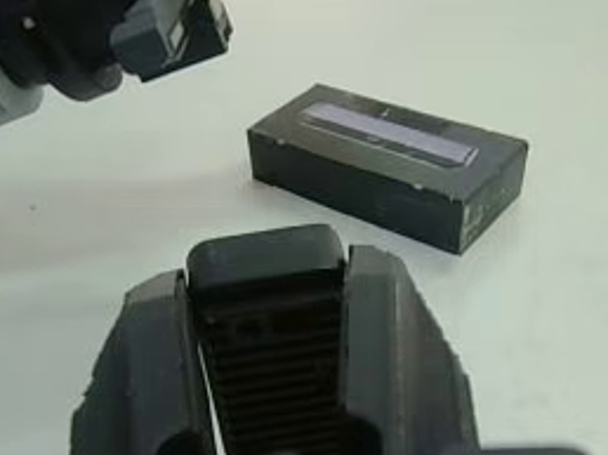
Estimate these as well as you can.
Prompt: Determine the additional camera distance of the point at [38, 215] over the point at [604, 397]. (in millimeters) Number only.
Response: 111

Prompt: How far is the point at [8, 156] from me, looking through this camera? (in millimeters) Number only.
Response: 375

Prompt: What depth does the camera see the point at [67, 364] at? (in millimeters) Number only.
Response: 246

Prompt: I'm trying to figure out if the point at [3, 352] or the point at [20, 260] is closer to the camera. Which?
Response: point at [3, 352]

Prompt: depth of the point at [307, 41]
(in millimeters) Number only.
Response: 466

